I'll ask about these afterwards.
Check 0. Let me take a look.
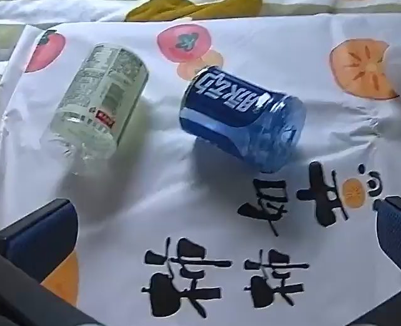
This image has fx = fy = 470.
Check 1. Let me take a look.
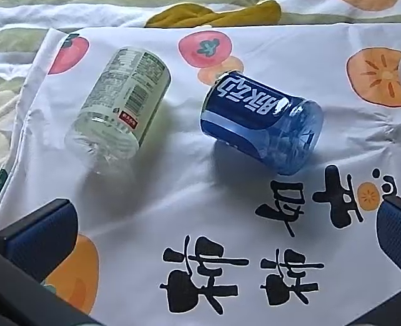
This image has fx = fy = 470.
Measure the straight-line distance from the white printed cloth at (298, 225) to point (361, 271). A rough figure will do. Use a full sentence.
The distance from the white printed cloth at (298, 225) to point (361, 271) is 64 millimetres.
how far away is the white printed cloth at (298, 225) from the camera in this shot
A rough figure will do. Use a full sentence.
The white printed cloth at (298, 225) sits 369 millimetres from the camera.
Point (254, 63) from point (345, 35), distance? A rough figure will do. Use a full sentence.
Point (345, 35) lies at a distance from point (254, 63) of about 114 millimetres.
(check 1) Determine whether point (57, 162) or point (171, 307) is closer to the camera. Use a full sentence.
Of point (171, 307) and point (57, 162), the one nearer the lens is point (171, 307).
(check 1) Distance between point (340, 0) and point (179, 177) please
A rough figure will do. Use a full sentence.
The distance from point (340, 0) to point (179, 177) is 586 millimetres.
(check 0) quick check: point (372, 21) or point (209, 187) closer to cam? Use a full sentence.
Of point (372, 21) and point (209, 187), the lower depth value goes to point (209, 187).
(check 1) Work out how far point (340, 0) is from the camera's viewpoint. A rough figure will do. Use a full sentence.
The picture puts point (340, 0) at a depth of 812 millimetres.
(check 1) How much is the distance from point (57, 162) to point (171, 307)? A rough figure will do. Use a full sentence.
The distance of point (57, 162) from point (171, 307) is about 182 millimetres.
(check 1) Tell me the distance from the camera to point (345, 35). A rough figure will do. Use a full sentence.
The camera is separated from point (345, 35) by 492 millimetres.
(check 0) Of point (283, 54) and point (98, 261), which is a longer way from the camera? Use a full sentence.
Comparing point (283, 54) with point (98, 261), the object at greater depth is point (283, 54).
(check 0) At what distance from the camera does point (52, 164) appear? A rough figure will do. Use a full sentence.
The z-distance from the camera to point (52, 164) is 415 millimetres.
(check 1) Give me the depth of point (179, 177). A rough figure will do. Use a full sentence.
The camera is separated from point (179, 177) by 407 millimetres.
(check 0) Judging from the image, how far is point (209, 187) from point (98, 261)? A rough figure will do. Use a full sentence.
The actual distance between point (209, 187) and point (98, 261) is close to 109 millimetres.
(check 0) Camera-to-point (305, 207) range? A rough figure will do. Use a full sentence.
From the lens, point (305, 207) is about 365 millimetres away.
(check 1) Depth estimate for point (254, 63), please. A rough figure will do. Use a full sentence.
From the lens, point (254, 63) is about 479 millimetres away.
